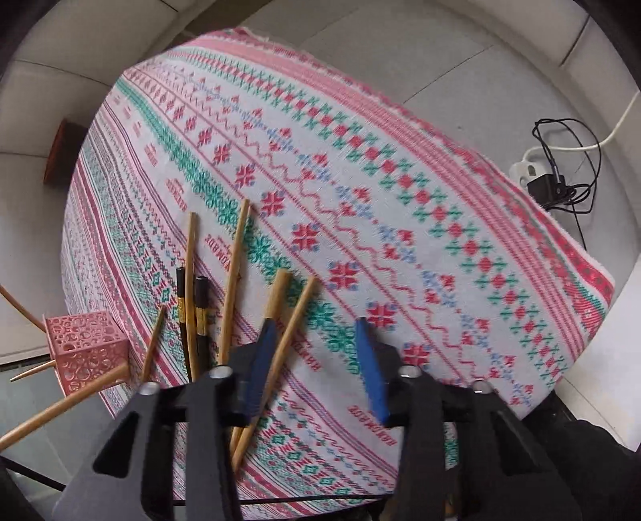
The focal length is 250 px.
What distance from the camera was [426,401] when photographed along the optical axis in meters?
0.062

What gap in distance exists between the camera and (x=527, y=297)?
9.0 centimetres

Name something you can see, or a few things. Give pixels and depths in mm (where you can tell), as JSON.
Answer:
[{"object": "pink perforated holder", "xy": [86, 347]}, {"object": "patterned tablecloth", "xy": [421, 168], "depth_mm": 106}]

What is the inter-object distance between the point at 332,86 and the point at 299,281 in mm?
117

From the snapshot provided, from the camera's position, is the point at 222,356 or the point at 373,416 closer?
the point at 373,416

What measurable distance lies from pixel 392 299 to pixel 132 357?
0.907ft

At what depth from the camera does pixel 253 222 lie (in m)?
0.140

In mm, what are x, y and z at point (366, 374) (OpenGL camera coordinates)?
(20, -44, -91)

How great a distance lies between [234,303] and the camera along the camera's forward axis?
0.484ft

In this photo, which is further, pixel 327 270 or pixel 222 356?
pixel 222 356

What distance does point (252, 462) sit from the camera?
157mm

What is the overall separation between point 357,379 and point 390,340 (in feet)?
0.096

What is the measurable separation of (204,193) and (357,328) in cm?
13.0

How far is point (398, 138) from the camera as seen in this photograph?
0.357 ft

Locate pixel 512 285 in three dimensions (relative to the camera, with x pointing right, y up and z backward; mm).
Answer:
(96, -10, -93)

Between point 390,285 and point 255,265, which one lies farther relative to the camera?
point 255,265

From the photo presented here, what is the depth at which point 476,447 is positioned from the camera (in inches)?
1.68

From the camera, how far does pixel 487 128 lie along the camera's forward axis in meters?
0.286
